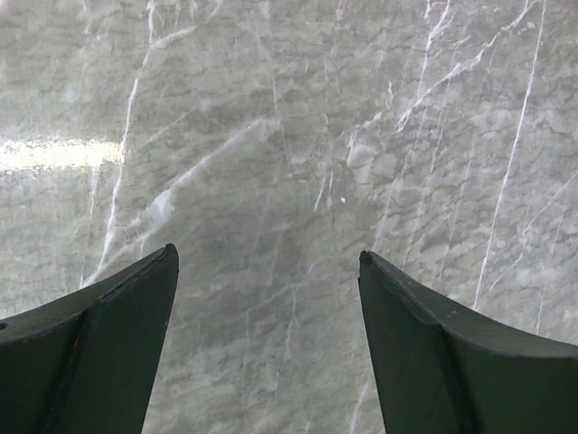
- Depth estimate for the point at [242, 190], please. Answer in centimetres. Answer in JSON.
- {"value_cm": 25.6}
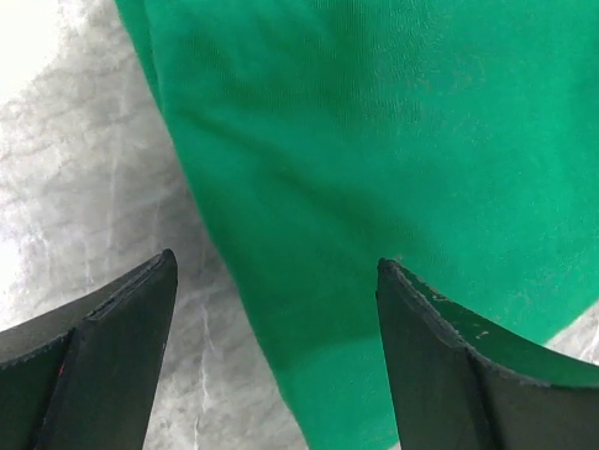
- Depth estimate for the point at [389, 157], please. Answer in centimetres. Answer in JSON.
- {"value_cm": 16.9}
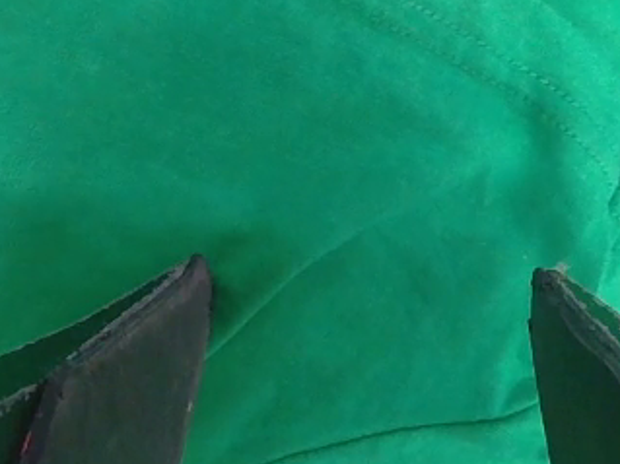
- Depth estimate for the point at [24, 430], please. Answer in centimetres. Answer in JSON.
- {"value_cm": 8.4}
